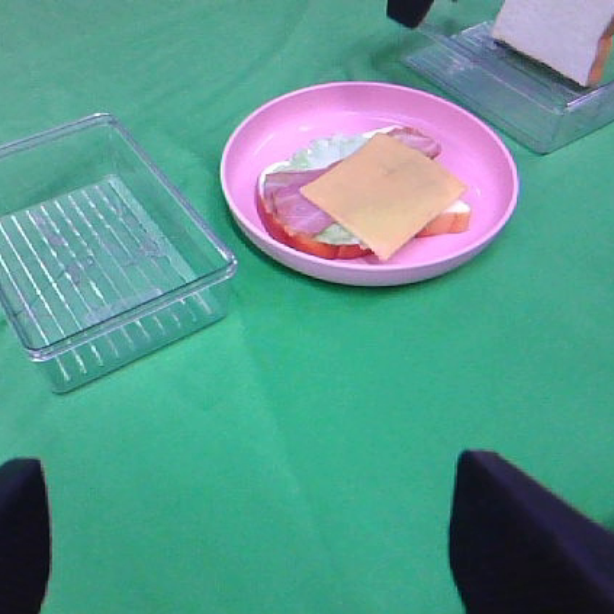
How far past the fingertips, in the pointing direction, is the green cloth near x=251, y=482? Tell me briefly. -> Still 23.3 centimetres.
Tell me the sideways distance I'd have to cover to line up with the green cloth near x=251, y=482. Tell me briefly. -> Roughly 0.6 centimetres right for the green cloth near x=251, y=482.
